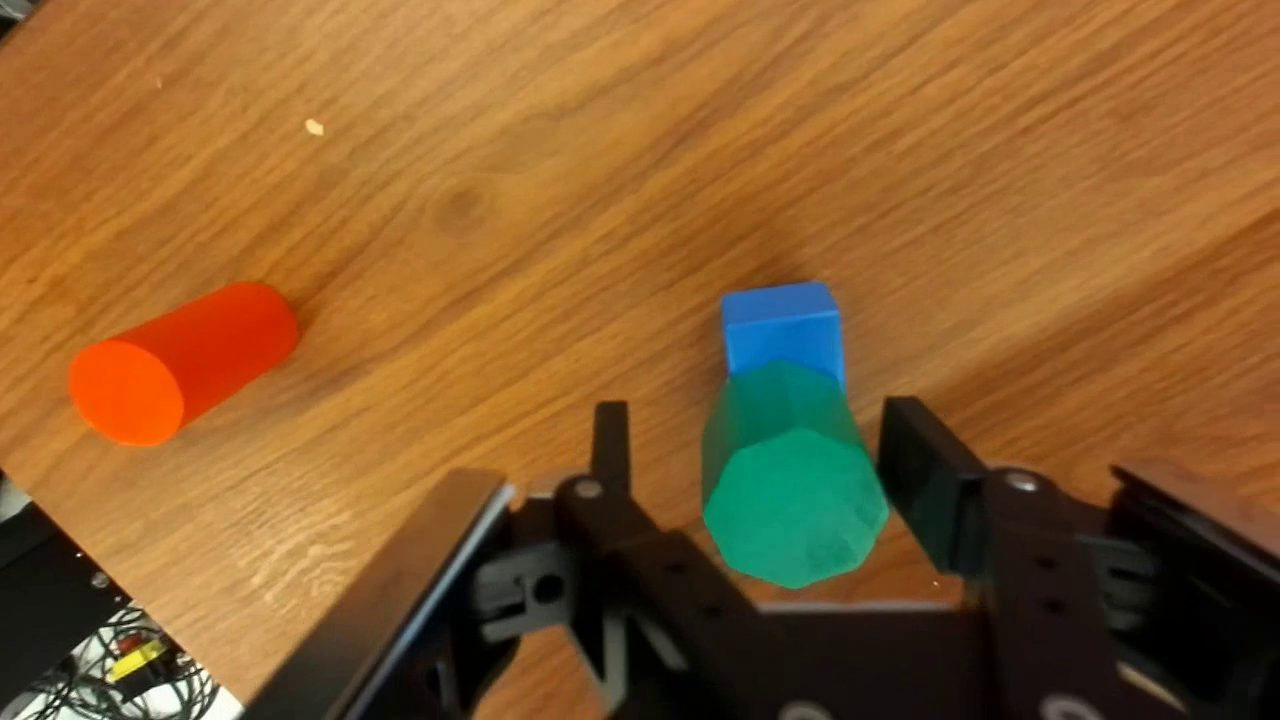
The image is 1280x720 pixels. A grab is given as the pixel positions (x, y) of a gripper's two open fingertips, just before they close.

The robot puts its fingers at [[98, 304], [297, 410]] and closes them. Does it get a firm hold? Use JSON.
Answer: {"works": true}

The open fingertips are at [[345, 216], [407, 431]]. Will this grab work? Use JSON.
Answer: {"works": false, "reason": "misses"}

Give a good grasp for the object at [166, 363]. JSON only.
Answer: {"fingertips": [[145, 278], [252, 426]]}

